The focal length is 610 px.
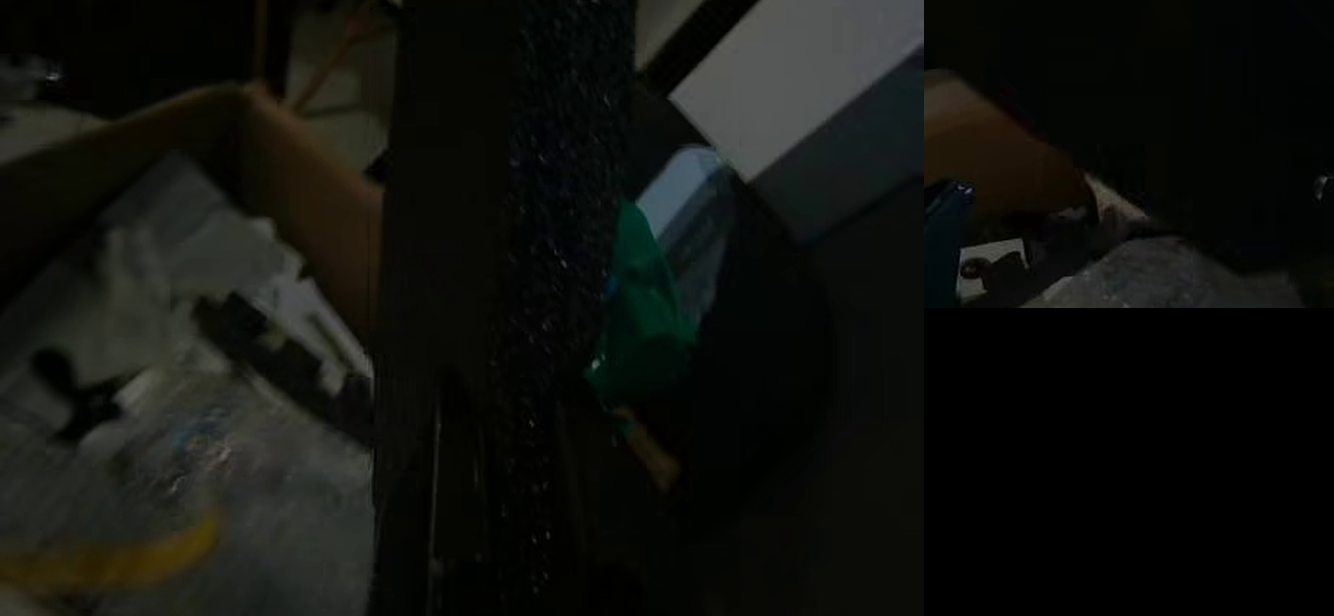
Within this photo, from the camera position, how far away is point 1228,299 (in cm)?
36.7

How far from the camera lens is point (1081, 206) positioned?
583 millimetres

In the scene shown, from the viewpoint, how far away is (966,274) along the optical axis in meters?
0.438

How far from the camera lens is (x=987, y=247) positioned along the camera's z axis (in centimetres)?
46.3

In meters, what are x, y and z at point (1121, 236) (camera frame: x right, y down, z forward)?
(-0.006, 0.063, 0.481)

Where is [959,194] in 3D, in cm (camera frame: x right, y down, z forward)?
(-2.8, 0.7, 10.1)

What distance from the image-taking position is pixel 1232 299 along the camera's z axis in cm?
36.8

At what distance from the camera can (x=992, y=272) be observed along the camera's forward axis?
43.9 cm

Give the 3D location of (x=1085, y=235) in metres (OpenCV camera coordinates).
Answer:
(-0.034, 0.061, 0.473)

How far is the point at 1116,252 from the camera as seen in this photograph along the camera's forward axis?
1.347ft

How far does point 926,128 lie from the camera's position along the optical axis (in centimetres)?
46.0

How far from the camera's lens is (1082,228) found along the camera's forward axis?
495 mm
